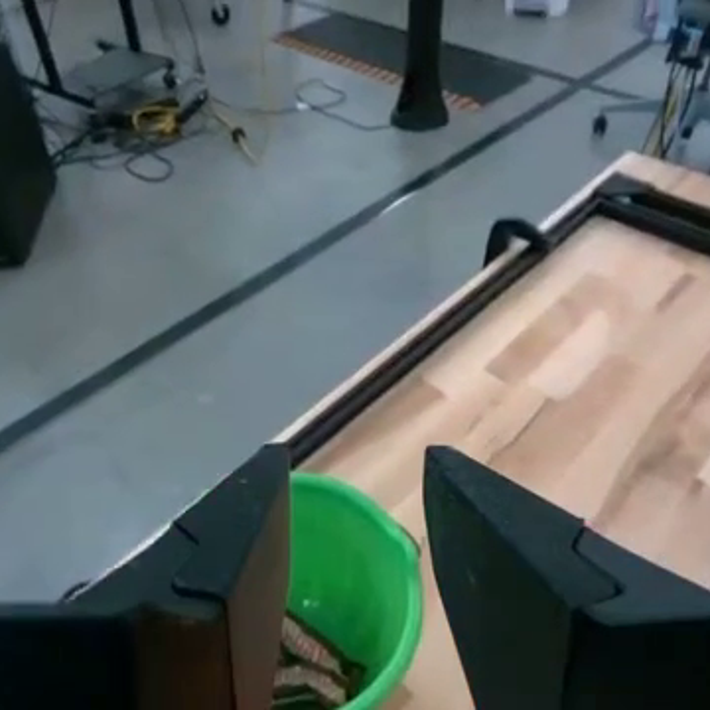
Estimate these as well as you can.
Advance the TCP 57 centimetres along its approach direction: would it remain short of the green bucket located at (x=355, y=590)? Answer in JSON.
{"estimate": false}

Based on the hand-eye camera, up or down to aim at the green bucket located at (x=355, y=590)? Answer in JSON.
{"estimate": "down"}

